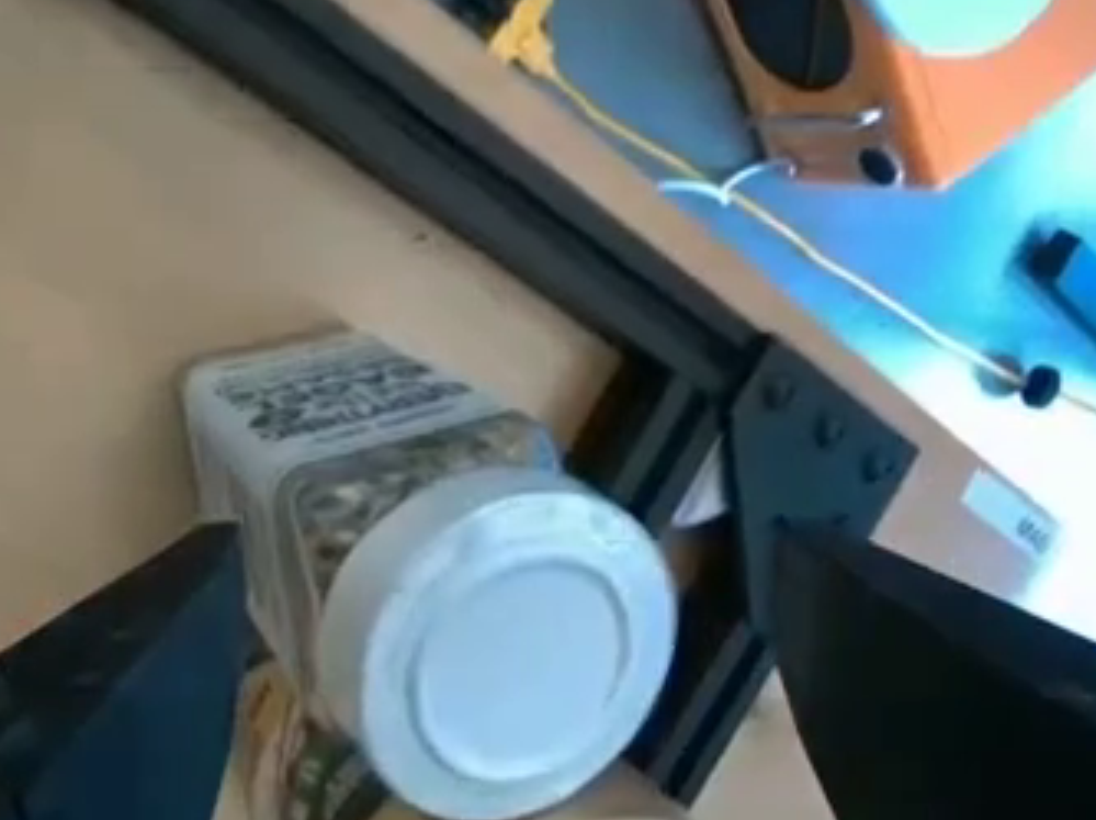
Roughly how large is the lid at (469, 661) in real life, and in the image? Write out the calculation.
Actual size ≈ 4.3 cm
Edge pixels: (364, 744), (642, 528)
Size in pixels = √((642 − 364)² + (744 − 528)²) = 352 px
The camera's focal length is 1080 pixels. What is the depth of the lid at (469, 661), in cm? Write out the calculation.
Distance = focal length × actual size / size in pixels = 1080 × 4.3 / 352 = 13.2 cm
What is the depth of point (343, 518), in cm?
13.8
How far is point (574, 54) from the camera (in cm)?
110.6
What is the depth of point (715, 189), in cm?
120.1
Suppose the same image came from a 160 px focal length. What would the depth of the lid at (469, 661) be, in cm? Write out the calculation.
Distance = focal length × actual size / size in pixels = 160 × 4.3 / 352 = 2.0 cm
